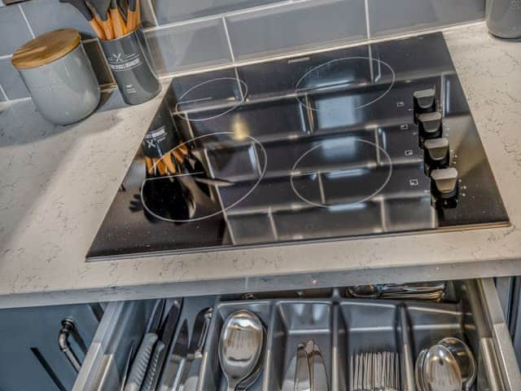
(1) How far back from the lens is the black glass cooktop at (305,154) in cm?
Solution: about 144 cm
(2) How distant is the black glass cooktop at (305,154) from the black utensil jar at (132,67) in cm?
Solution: about 41 cm
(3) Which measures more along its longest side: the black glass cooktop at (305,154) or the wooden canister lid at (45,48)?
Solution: the black glass cooktop
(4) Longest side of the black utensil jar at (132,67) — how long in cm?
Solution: about 13 cm
